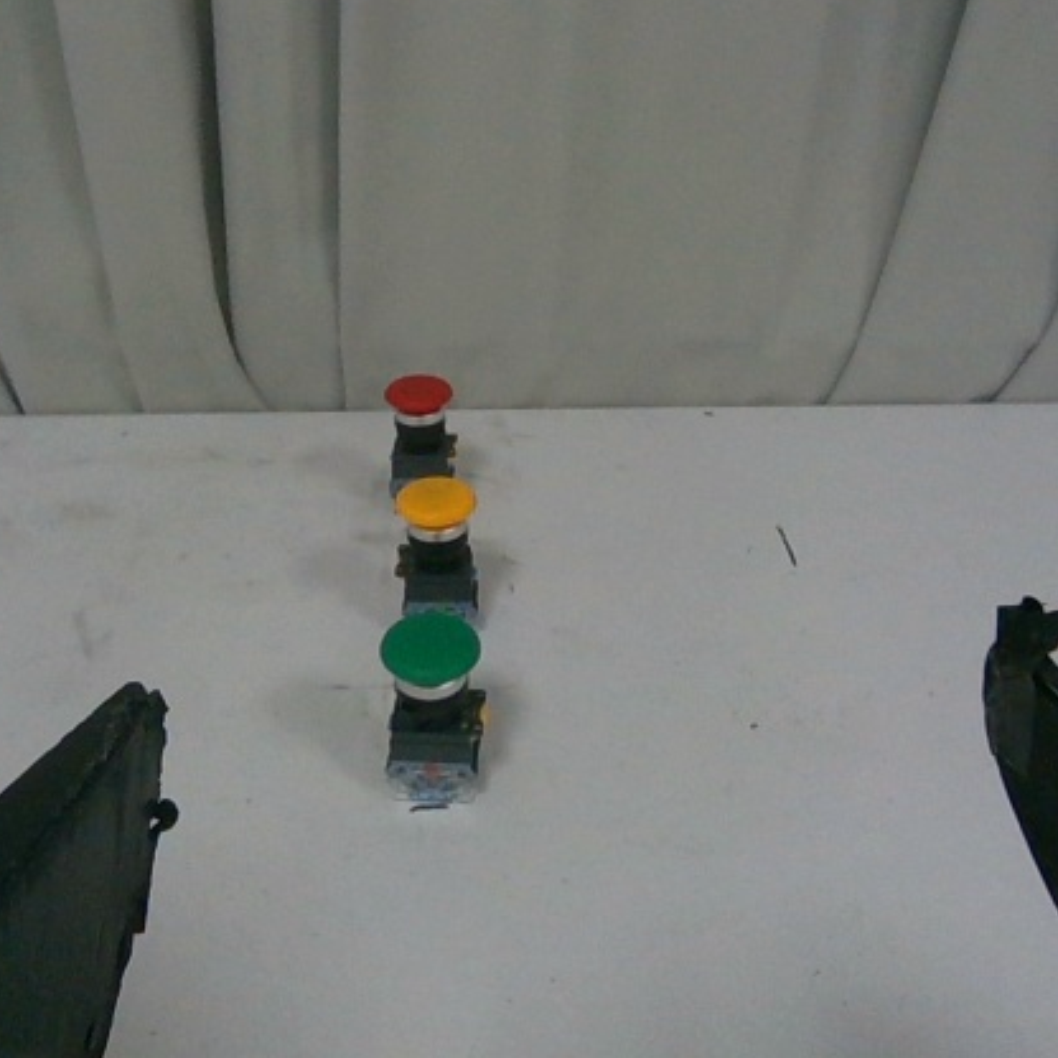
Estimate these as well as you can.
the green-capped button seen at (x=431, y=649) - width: 1.4 inches
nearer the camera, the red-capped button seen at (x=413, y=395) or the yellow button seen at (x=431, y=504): the yellow button
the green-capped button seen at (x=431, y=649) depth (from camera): 15.1 inches
